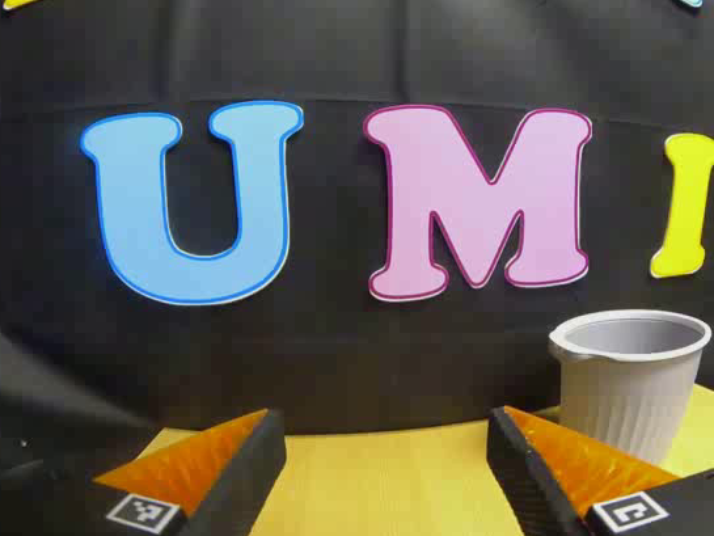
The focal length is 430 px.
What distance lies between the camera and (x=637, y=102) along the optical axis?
0.56 meters

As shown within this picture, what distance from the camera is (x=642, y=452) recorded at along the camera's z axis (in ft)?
1.47

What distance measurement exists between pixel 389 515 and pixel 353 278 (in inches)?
16.31

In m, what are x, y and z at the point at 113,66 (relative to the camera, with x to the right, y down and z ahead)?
(-0.386, -0.339, 0.497)

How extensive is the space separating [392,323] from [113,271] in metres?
0.45

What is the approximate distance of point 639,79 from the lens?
0.55 m

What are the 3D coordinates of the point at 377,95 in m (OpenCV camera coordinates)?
(0.028, -0.273, 0.538)

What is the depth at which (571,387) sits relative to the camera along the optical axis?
20.23 inches

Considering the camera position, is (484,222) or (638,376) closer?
(638,376)

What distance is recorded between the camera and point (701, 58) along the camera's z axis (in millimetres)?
534

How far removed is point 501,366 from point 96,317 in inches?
27.49

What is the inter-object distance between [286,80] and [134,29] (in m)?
0.28

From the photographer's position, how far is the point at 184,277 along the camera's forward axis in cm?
58.6

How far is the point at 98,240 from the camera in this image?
0.56 metres

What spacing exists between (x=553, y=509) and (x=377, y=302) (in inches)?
21.71

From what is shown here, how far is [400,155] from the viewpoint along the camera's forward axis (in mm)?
567

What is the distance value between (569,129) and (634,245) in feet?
0.88

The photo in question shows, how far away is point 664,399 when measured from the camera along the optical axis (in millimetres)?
419

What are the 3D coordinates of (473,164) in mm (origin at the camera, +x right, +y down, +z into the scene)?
(169, -169, 573)

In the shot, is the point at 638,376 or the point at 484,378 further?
the point at 484,378
